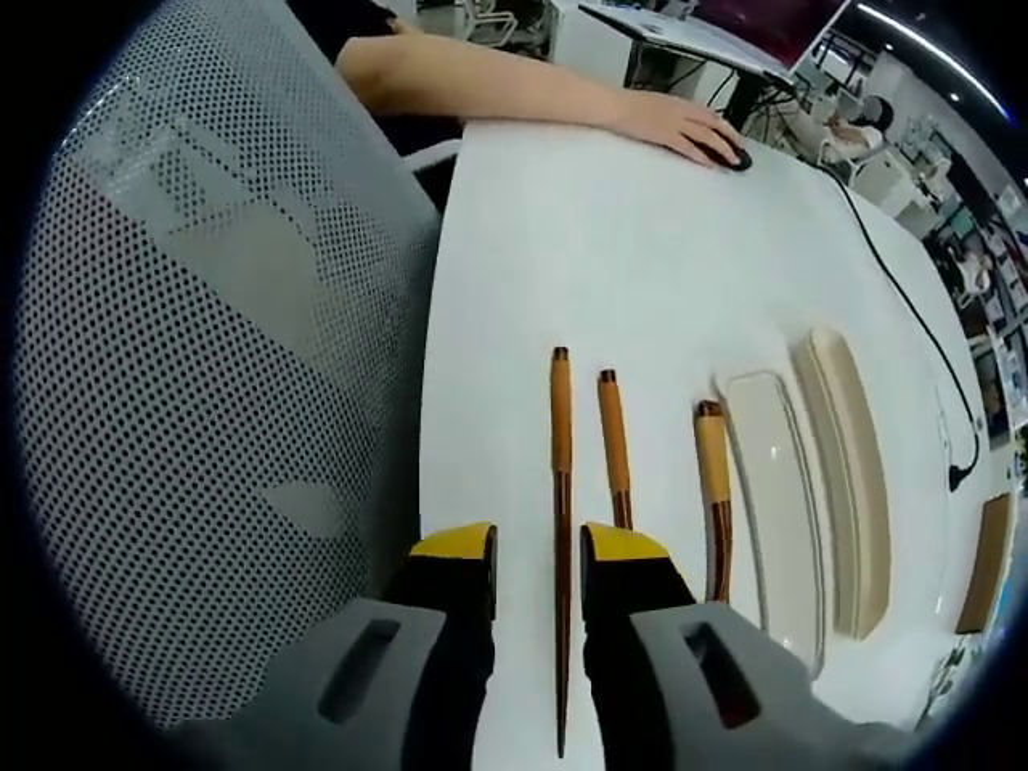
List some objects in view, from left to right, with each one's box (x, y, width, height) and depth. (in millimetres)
wooden chopstick: [551, 347, 21, 411]; 168 mm
wooden chopstick: [598, 369, 35, 161]; 161 mm
wooden chopstick: [694, 400, 38, 202]; 162 mm
beige plastic case: [723, 371, 103, 307]; 158 mm

